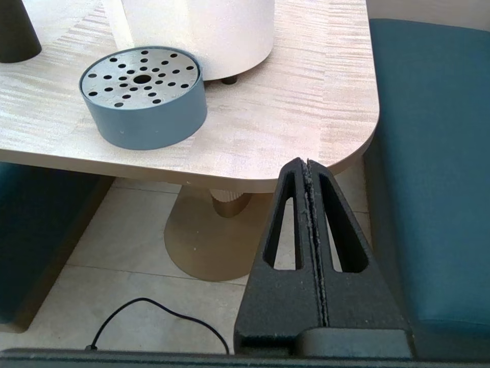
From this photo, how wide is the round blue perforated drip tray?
11.0 centimeters
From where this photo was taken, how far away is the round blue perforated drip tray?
32.8 centimeters
